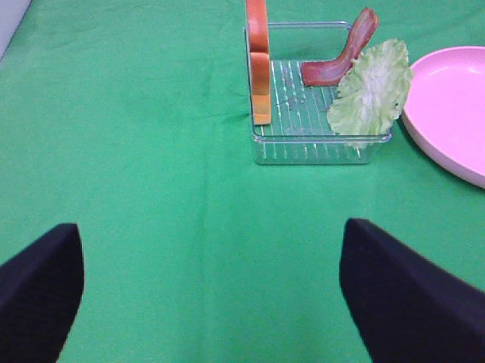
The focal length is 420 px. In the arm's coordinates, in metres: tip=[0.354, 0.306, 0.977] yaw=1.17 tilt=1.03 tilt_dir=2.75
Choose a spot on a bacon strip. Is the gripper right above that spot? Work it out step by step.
Bacon strip: pixel (318, 73)
Going straight down, the gripper lands: below the picture
Error right in the picture ≈ 0.139 m
Error up in the picture ≈ 0.344 m
Picture right, in the arm's axes = (cos(yaw), sin(yaw)) = (cos(1.17), sin(1.17)) = (0.390, 0.921)
Picture up, in the arm's axes = (-sin(yaw), cos(yaw)) = (-0.921, 0.390)
Move = error right × picture right + error up × picture up = 0.139 × (0.390, 0.921) + 0.344 × (-0.921, 0.390) = (-0.263, 0.262) m
New position = tip + move = (0.354, 0.306) + (-0.263, 0.262) = (0.091, 0.568) m
Length of the move = √((-0.263)² + 0.262²) = 0.371 m
Lined up (within 0.02 m)? 0.371 ≥ 0.02, so no
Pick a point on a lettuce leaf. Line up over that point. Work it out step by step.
Lettuce leaf: pixel (368, 103)
Going straight down, the gripper lands: below the picture
Error right in the picture ≈ 0.168 m
Error up in the picture ≈ 0.257 m
Picture right, in the arm's axes = (cos(yaw), sin(yaw)) = (cos(1.17), sin(1.17)) = (0.390, 0.921)
Picture up, in the arm's axes = (-sin(yaw), cos(yaw)) = (-0.921, 0.390)
Move = error right × picture right + error up × picture up = 0.168 × (0.390, 0.921) + 0.257 × (-0.921, 0.390) = (-0.171, 0.255) m
New position = tip + move = (0.354, 0.306) + (-0.171, 0.255) = (0.183, 0.561) m
Length of the move = √((-0.171)² + 0.255²) = 0.307 m
Already lined up (within 0.02 m)? 0.307 ≥ 0.02, so no
